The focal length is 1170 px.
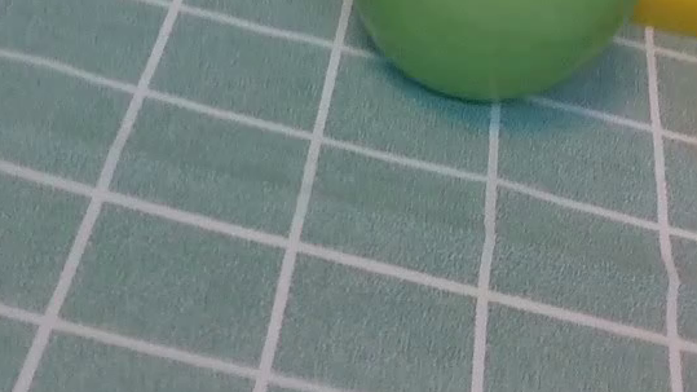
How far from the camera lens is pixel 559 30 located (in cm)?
30.0

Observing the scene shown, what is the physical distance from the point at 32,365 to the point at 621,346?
13.9 cm

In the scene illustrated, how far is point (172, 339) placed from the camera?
0.836 feet

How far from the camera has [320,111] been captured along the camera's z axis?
1.041 feet

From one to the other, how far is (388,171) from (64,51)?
0.093m

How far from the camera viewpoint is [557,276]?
29.6cm

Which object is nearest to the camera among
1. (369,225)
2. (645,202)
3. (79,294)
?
(79,294)

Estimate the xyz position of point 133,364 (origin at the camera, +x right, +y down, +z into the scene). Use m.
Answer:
(-0.046, 0.036, 0.248)

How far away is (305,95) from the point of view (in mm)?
321

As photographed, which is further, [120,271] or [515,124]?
[515,124]

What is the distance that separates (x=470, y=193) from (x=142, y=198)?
3.41 inches

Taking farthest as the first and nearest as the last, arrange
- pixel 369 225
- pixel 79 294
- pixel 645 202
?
pixel 645 202
pixel 369 225
pixel 79 294

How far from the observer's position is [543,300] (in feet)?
0.950

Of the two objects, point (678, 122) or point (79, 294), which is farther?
point (678, 122)

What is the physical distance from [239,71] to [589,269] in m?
0.107

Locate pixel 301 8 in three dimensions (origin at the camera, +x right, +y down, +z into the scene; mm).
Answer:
(-14, -56, 347)

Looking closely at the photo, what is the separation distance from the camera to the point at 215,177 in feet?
0.956

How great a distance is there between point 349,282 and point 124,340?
5.7 centimetres

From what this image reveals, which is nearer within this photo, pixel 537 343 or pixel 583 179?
pixel 537 343

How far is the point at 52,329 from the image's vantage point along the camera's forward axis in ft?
0.819

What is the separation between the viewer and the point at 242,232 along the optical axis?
0.923 feet

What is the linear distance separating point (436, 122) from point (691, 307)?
0.272 feet

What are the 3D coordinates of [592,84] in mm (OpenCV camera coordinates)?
(73, -33, 354)
